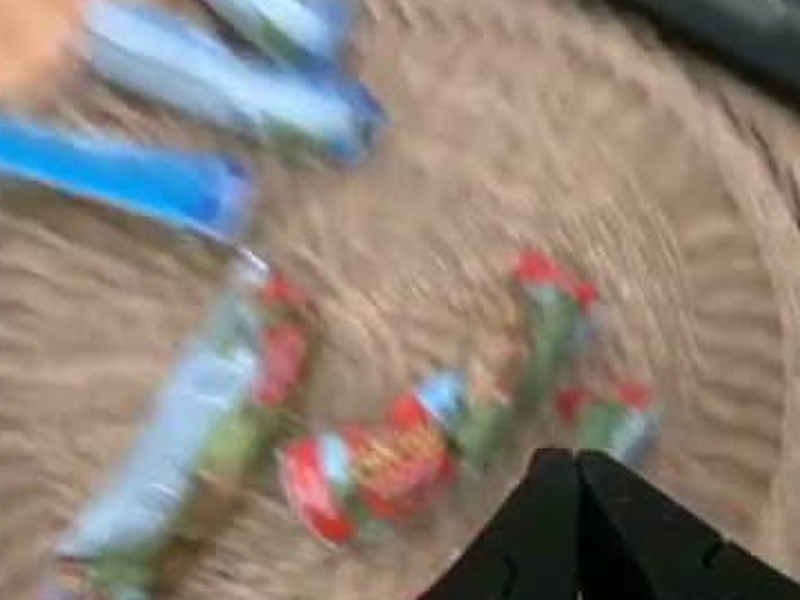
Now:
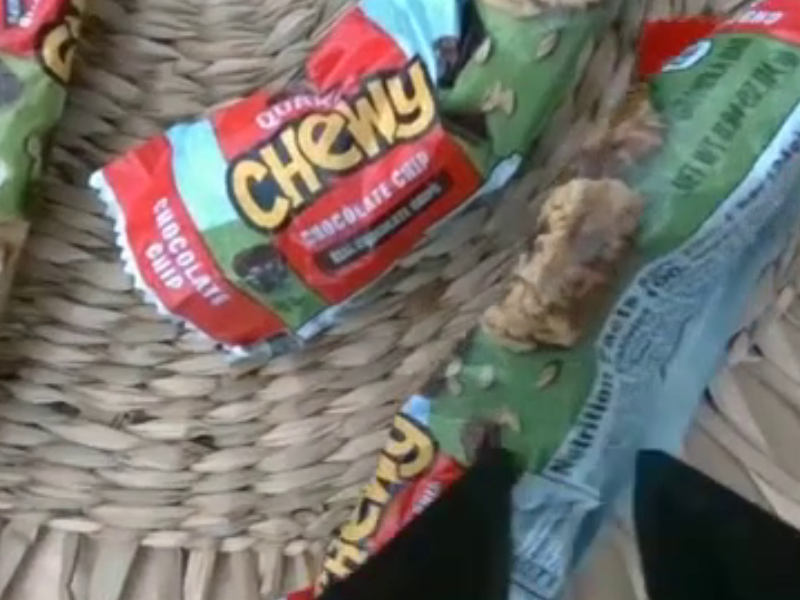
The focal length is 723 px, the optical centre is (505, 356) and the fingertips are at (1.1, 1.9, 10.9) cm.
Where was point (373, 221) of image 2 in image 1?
[408, 486]
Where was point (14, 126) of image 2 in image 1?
[254, 428]
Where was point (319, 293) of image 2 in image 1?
[376, 516]
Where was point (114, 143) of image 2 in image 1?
[286, 441]
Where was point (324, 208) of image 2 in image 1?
[386, 476]
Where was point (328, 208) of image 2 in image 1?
[388, 476]
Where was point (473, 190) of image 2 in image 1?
[456, 479]
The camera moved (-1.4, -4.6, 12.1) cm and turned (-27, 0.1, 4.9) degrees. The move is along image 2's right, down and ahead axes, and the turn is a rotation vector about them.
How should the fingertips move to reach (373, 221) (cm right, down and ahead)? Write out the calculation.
Same point in image 1: (408, 486)
Lens distortion: small
Corrected for the turn = (408, 486) rotated by (27, -0.1, -4.9) degrees = (401, 146)
Shift in y = 146 - 221 = -75 px
Pixels from centre = 146 - 356 = -210 px
Depth = (focal length * move down - pixels from centre * move ahead) / shift = (723 * (-4.6) - (-210) * 12.1) / (-75) = (-3325.8 - (-2541)) / (-75) = -784.8 / (-75) = 10.5 cm
Right of the camera = (x - centre x) * depth / focal length = (373 - 505) * 10.5 / 723 = -1.9 cm
Down from the camera = (y - centre y) * depth / focal length = (221 - 356) * 10.5 / 723 = -2.0 cm
From the fingertips = (right, down, depth) - fingertips = (-1.9, -2.0, 10.5) - (1.1, 1.9, 10.9) = (-3.0, -3.9, -0.4) cm
Between the fingers? no
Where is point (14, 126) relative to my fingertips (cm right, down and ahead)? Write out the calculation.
Same point in image 1: (254, 428)
Lens distortion: small
Corrected for the turn = (254, 428) rotated by (27, -0.1, -4.9) degrees = (229, 98)
Shift in x = 229 - 14 = 215 px
Pixels from centre = 229 - 505 = -276 px
Depth = (focal length * move right - pixels from centre * move ahead) / shift = (723 * (-1.4) - (-276) * 12.1) / 215 = (-1012.2 - (-3339.6)) / 215 = 2327.4 / 215 = 10.8 cm
Right of the camera = (x - centre x) * depth / focal length = (14 - 505) * 10.8 / 723 = -7.3 cm
Down from the camera = (y - centre y) * depth / focal length = (126 - 356) * 10.8 / 723 = -3.4 cm
From the fingertips = (right, down, depth) - fingertips = (-7.3, -3.4, 10.8) - (1.1, 1.9, 10.9) = (-8.4, -5.3, -0.1) cm
Between the fingers? no
